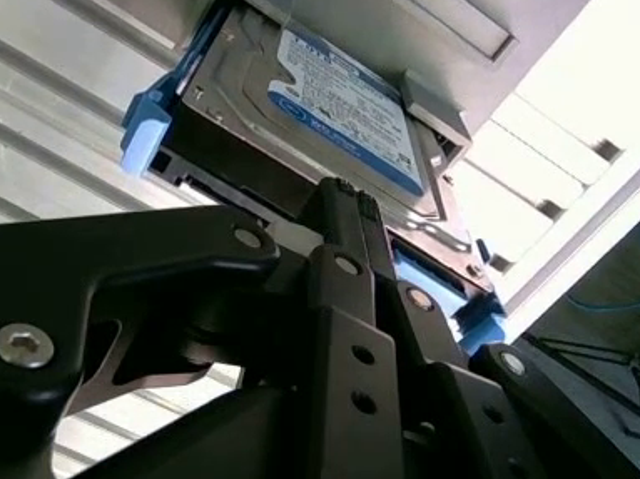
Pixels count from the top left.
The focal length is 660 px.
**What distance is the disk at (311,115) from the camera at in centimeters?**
20.4

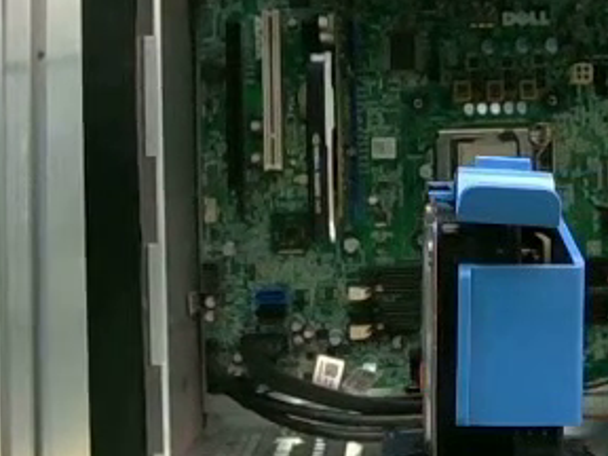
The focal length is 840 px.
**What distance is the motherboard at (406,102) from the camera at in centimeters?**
45.2

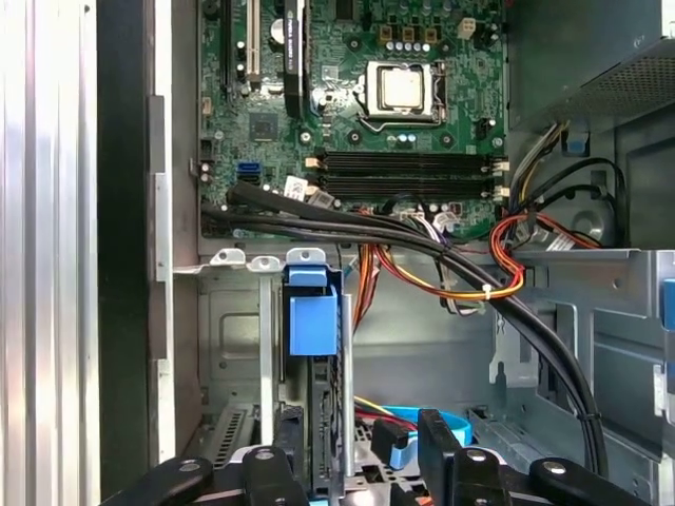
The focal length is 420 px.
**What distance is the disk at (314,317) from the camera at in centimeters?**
18.6

